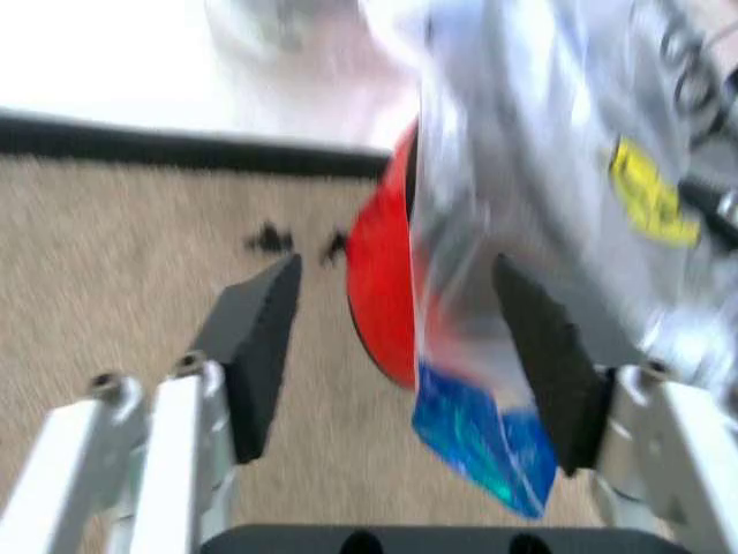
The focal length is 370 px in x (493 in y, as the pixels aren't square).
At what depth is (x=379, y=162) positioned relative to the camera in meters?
0.629

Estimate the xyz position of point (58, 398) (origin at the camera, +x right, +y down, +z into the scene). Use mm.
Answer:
(-311, 88, 370)

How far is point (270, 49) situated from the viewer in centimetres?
35.9

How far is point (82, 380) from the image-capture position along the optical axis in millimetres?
384

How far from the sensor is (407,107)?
0.558 meters

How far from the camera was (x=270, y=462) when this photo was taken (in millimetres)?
420

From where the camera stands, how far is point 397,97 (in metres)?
0.541

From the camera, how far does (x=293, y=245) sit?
1.799 feet

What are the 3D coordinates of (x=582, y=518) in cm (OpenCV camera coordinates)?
(31.0, 25.9, 54.3)

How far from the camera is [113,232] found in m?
0.457

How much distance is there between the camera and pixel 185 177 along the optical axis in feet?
1.716
